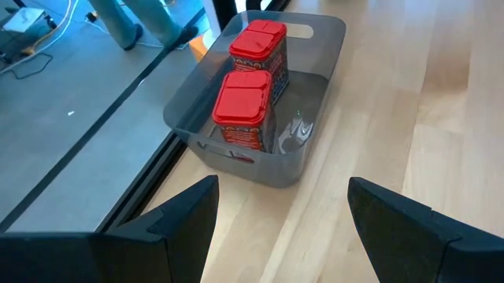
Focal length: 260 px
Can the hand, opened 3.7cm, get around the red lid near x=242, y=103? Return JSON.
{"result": false}
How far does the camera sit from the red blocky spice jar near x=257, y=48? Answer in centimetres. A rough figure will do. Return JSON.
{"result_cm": 27}
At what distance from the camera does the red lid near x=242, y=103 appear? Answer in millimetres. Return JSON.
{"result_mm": 230}
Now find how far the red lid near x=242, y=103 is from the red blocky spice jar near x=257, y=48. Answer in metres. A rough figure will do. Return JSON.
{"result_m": 0.08}
